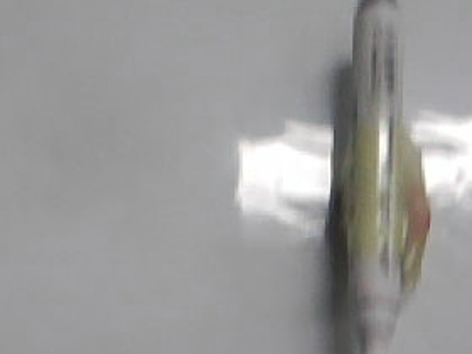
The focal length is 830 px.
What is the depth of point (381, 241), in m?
0.249
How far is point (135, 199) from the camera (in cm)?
28.3
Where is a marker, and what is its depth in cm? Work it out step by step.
Location: (385, 204)
Edge pixels: (340, 192), (422, 183)
Size in pixels = sqrt((422 - 340)**2 + (192 - 183)**2) = 82 px
Actual size ~ 2.6 cm
Distance from the camera = focal length * actual size / size in pixels = 830 * 2.6 / 82 = 26.3 cm
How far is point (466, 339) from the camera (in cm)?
26.6
